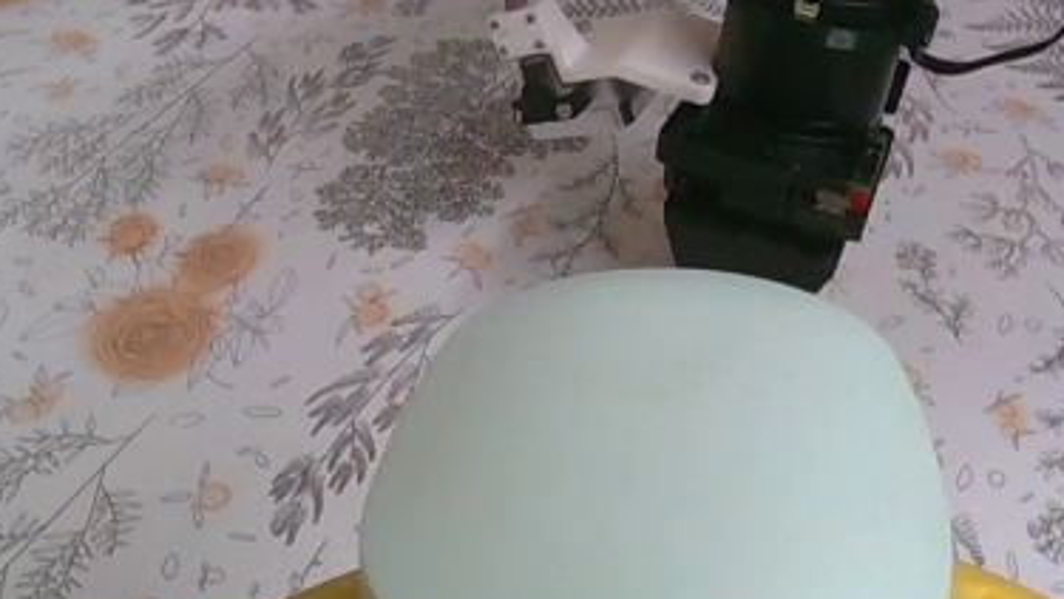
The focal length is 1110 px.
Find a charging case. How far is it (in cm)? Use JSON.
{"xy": [659, 537], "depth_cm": 6.7}
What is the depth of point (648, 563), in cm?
6.6
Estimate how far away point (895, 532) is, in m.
0.070
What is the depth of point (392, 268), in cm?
43.2
